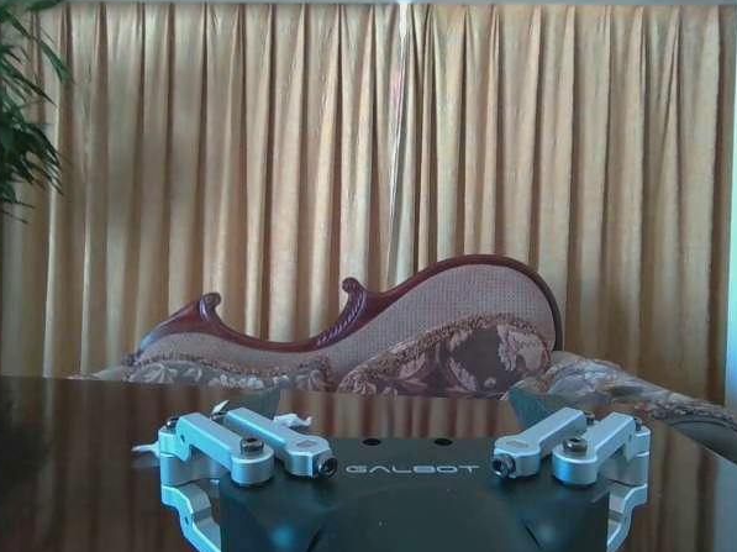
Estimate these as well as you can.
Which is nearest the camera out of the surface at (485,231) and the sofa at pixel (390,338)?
the sofa at pixel (390,338)
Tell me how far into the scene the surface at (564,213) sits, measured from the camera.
234 cm
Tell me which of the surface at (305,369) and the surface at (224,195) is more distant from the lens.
the surface at (224,195)
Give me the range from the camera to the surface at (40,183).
245 cm
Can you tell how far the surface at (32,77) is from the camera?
247 cm
